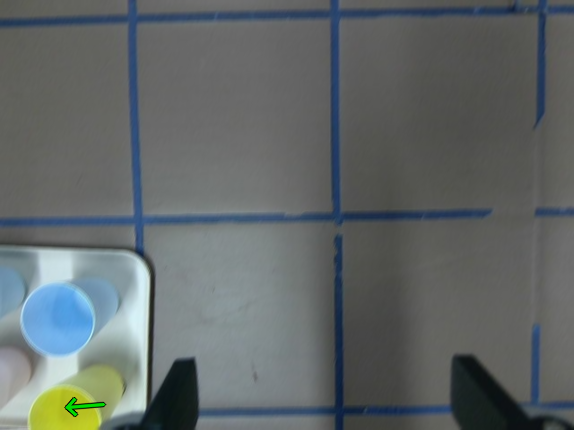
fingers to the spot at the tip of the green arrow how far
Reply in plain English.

Something like 43.1 cm.

